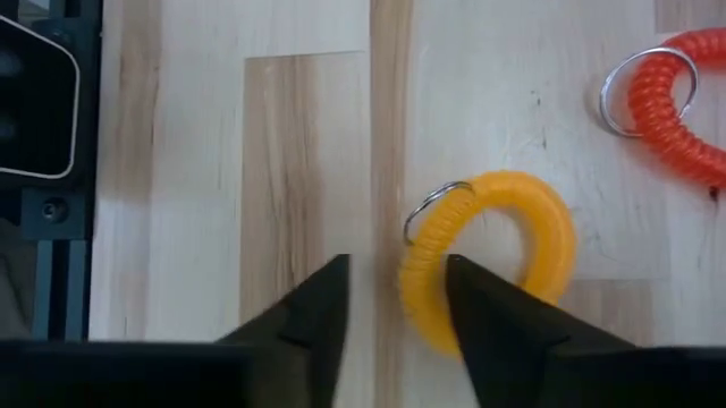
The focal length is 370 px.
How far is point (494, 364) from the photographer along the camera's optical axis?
7.4 cm

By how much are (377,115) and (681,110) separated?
90mm

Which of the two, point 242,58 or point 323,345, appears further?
point 242,58

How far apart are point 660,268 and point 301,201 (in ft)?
0.357

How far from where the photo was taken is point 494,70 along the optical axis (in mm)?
115

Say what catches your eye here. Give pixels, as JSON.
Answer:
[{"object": "yellow coil ring", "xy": [489, 260]}]

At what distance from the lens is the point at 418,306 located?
0.108m

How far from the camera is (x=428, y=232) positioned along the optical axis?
0.354ft

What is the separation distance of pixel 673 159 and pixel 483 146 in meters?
0.051

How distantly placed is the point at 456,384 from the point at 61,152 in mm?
140

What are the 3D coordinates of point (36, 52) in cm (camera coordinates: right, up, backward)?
(-9.5, 4.5, -10.7)

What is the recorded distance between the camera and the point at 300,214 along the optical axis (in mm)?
119

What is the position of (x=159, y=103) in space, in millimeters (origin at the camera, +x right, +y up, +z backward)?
(-71, 36, -128)

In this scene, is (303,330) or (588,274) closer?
(303,330)

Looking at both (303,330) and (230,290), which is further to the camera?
(230,290)

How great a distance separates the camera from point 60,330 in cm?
12.6

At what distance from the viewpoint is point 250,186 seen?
0.400 ft

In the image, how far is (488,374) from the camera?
7.7 cm
